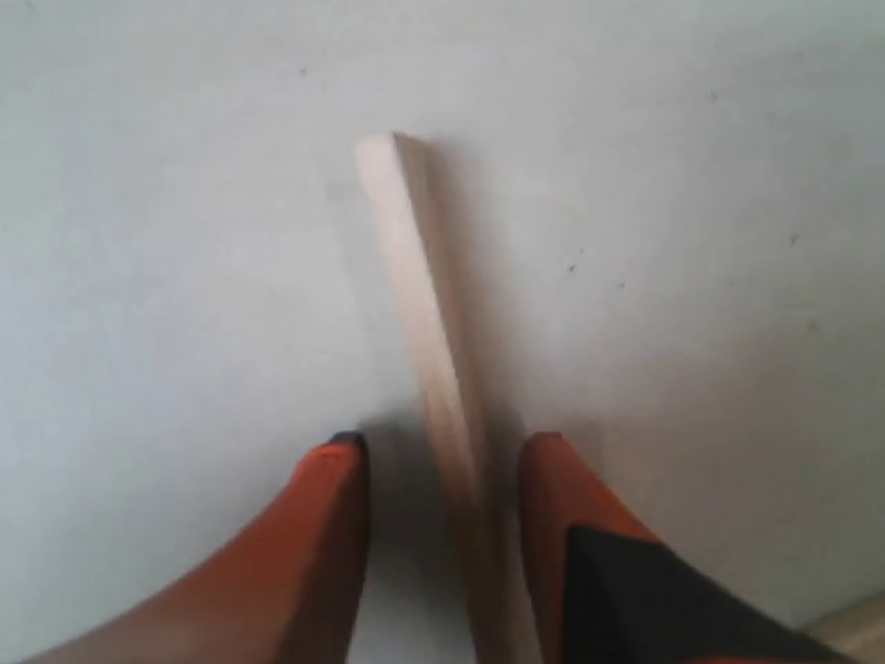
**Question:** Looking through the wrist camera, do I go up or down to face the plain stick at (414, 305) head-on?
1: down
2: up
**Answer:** 2

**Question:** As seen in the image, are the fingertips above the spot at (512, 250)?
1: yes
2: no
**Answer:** 2

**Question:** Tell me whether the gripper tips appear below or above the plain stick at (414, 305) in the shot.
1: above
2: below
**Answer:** 2

